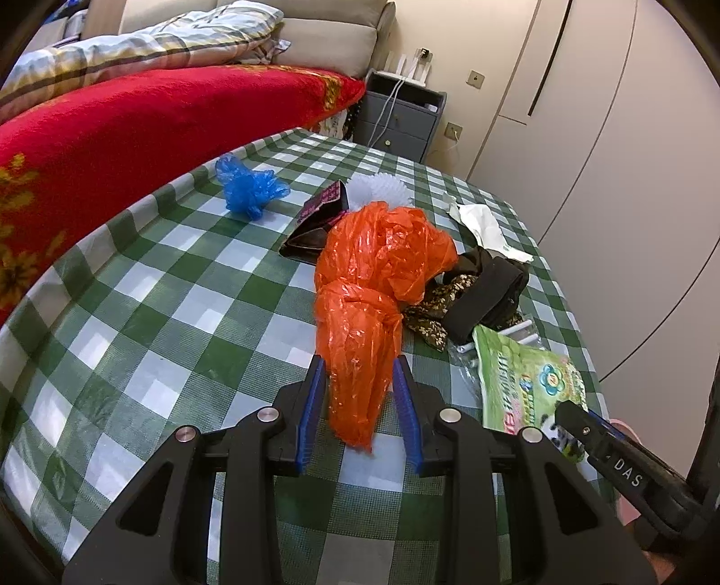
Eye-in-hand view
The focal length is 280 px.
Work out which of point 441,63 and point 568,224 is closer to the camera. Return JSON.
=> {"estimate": "point 568,224"}
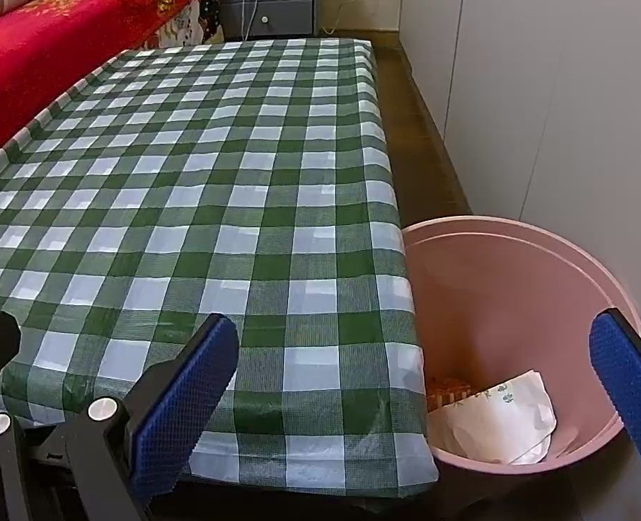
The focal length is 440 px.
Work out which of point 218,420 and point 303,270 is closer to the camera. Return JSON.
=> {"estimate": "point 218,420"}
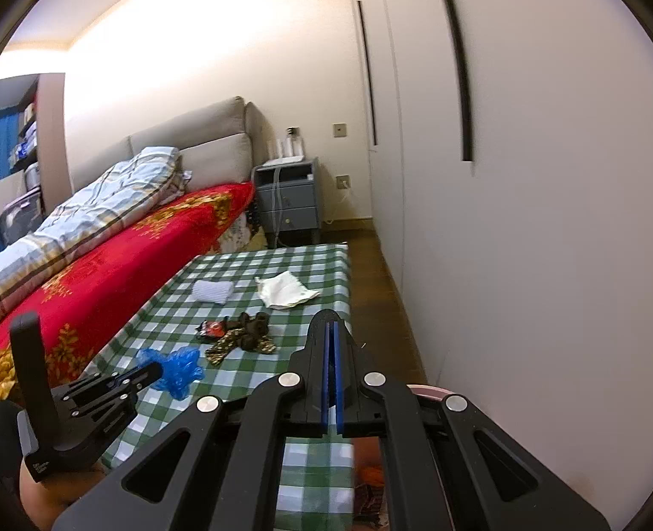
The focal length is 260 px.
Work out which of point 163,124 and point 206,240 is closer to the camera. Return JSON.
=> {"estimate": "point 206,240"}
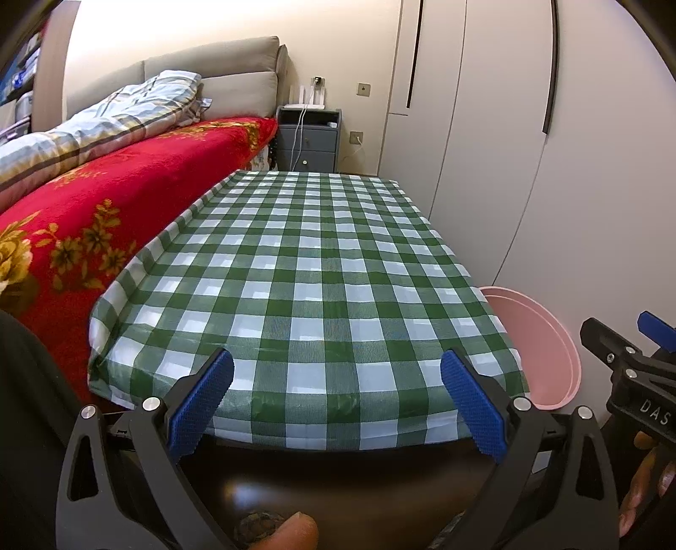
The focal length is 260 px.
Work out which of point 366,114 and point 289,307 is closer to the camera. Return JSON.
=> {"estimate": "point 289,307"}
